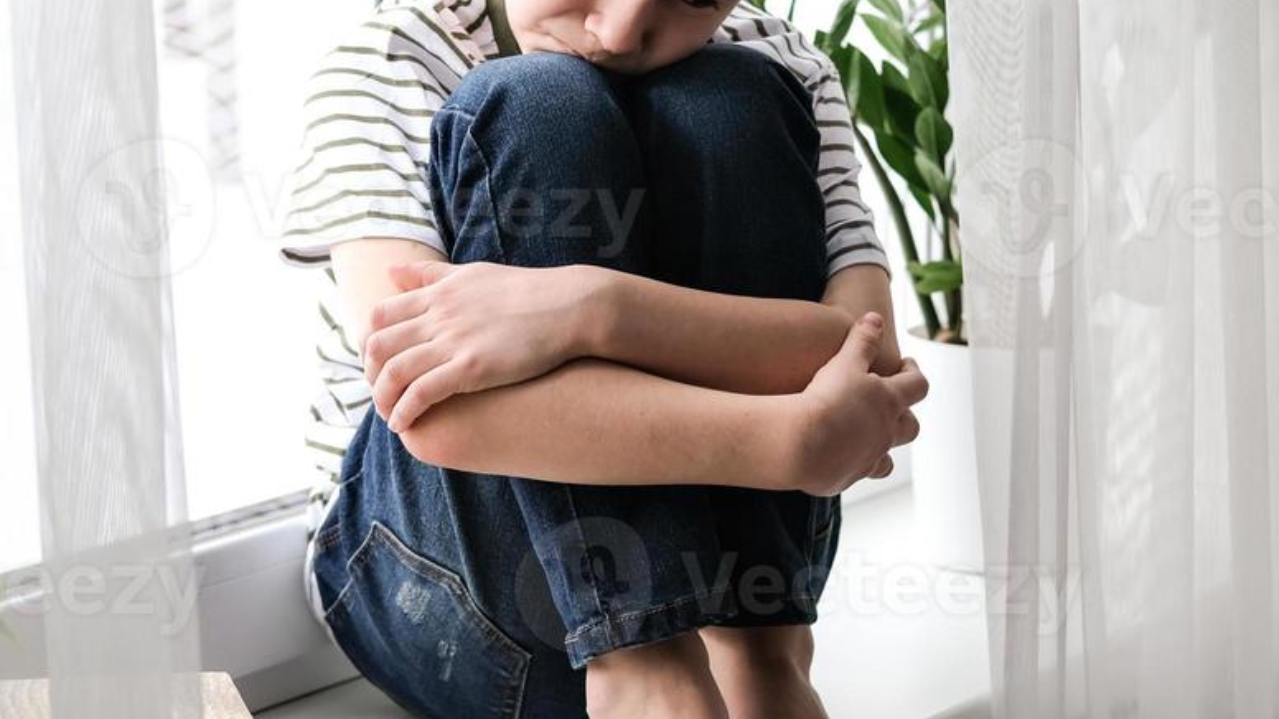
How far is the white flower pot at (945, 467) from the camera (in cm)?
157.3
